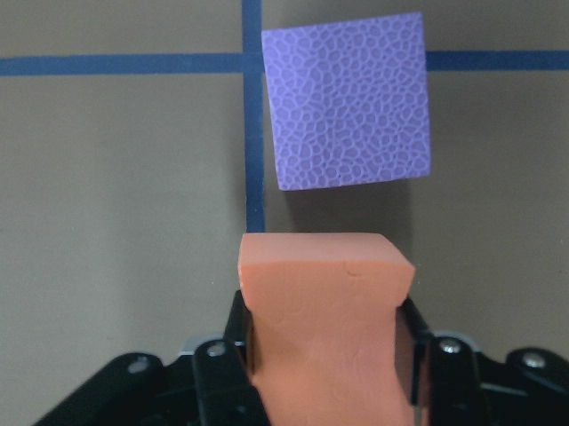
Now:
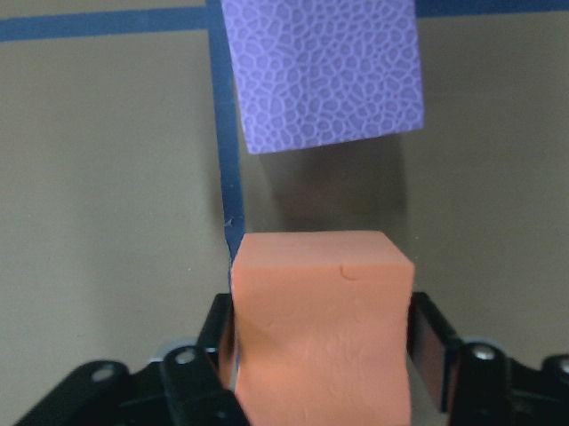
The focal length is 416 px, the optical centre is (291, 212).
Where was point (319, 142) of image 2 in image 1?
[340, 183]
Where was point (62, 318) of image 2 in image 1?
[95, 321]
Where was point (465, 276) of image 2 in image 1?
[462, 302]
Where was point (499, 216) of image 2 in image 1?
[495, 249]
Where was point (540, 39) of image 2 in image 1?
[536, 94]
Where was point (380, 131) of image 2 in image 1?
[392, 176]
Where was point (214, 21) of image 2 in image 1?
[249, 66]
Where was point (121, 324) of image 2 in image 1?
[148, 329]
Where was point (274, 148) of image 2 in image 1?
[301, 186]
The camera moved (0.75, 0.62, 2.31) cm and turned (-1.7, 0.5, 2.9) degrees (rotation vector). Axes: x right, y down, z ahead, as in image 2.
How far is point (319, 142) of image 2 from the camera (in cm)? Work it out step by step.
Same point in image 1: (340, 183)
Lens distortion: small
Corrected for the turn = (340, 183) rotated by (1.7, -0.5, -2.9) degrees = (335, 168)
Disparity in y = 168 - 142 = 26 px
Pixels from centre = 168 - 212 = -44 px
Depth = (focal length × move down - pixels from centre × move ahead) / disparity = (416 × 0.62 - (-44) × 2.31) / 26 = (257.92 - (-101.64)) / 26 = 359.56 / 26 = 13.8 cm
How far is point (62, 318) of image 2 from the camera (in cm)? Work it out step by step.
Same point in image 1: (95, 321)
Lens distortion: small
Corrected for the turn = (95, 321) rotated by (1.7, -0.5, -2.9) degrees = (98, 318)
Disparity in x = 98 - 62 = 36 px
Pixels from centre = 98 - 291 = -193 px
Depth = (focal length × move right - pixels from centre × move ahead) / disparity = (416 × 0.75 - (-193) × 2.31) / 36 = (312 - (-445.83)) / 36 = 757.83 / 36 = 21.1 cm
